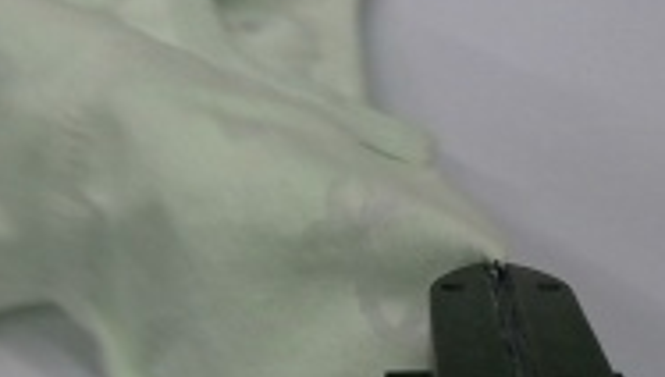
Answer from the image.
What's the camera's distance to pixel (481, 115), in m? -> Depth: 0.22 metres.
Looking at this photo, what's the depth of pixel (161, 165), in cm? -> Looks like 15 centimetres.
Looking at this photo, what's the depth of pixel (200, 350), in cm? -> The camera is 15 centimetres from pixel (200, 350).
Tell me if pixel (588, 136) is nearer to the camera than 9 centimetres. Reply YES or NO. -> NO.
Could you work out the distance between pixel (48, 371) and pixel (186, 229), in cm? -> 6 centimetres or so.
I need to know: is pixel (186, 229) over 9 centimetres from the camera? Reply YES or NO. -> YES.
